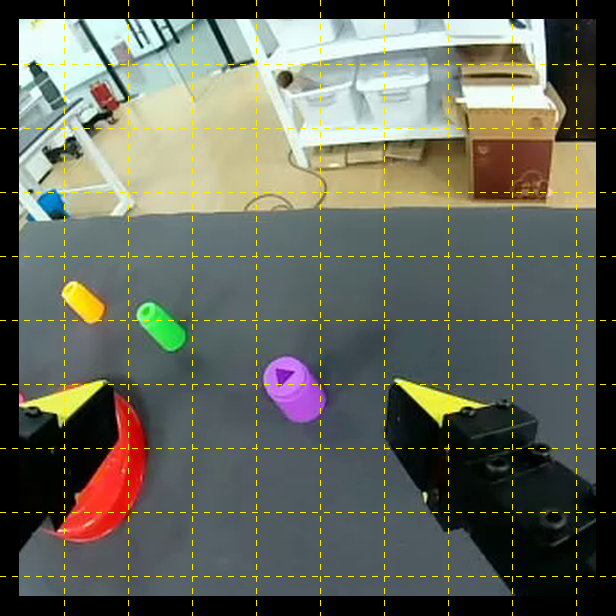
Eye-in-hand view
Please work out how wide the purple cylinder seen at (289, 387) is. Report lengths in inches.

1.3 inches

